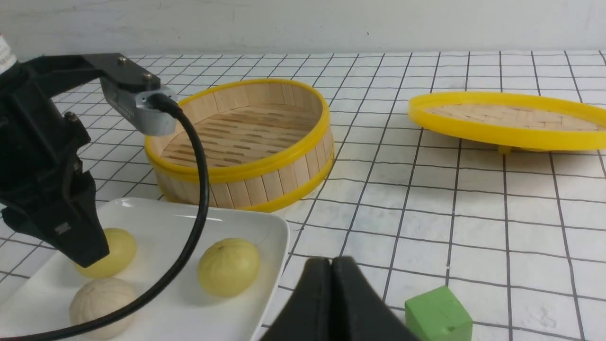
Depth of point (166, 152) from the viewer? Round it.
20in

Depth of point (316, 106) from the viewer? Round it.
21in

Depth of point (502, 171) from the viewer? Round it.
19in

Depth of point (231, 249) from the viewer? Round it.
14in

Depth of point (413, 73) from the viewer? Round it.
28in

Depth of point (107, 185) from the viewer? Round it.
22in

